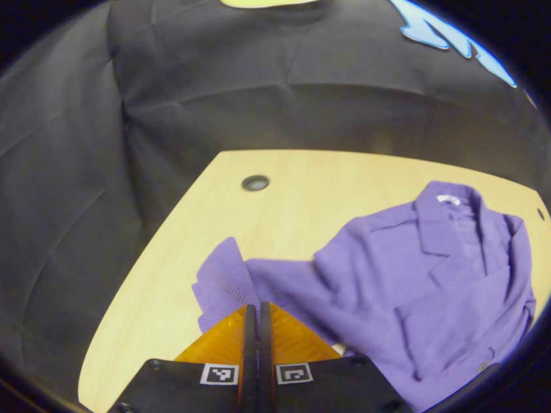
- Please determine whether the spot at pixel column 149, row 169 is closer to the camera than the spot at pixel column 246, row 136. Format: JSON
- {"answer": false}
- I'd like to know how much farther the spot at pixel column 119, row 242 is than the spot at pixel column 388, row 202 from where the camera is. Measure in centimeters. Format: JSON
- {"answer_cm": 29.8}
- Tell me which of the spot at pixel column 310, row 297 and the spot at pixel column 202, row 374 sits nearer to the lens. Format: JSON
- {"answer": "spot at pixel column 202, row 374"}
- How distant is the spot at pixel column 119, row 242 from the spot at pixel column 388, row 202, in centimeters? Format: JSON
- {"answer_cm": 88.2}
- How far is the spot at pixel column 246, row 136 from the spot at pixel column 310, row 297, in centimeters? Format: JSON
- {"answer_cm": 51.7}
